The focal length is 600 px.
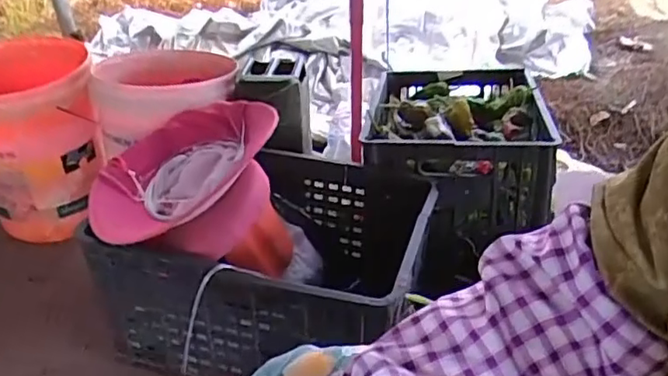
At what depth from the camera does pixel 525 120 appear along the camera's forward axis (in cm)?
124.7

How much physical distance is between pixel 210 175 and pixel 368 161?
0.311 m

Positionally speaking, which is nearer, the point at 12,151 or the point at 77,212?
the point at 12,151

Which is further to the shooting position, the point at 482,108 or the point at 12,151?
the point at 482,108

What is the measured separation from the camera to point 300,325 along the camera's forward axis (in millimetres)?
873

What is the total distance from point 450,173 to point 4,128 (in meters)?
0.879

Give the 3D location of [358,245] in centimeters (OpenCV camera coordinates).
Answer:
(4.8, 11.4, 118.3)

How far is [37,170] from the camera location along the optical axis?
1.261m

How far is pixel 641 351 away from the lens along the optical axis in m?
0.330

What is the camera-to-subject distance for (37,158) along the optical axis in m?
1.254

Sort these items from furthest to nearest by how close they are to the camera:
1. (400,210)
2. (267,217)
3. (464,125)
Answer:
1. (464,125)
2. (400,210)
3. (267,217)

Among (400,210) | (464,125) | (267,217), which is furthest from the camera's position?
(464,125)

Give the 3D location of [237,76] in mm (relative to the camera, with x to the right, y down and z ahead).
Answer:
(-206, -238, 1277)

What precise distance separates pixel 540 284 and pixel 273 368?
213 mm

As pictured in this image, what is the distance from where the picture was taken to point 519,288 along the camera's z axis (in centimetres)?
37.6

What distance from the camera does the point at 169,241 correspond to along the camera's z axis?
946 mm

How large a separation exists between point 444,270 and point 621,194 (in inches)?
35.05

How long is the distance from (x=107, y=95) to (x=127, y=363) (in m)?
0.495

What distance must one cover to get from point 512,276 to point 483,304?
0.086 feet

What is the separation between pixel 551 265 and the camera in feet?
1.202

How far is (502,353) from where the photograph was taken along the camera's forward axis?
0.352m

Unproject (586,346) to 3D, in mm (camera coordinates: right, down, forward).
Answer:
(153, 96, 362)

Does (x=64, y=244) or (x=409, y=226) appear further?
(x=64, y=244)
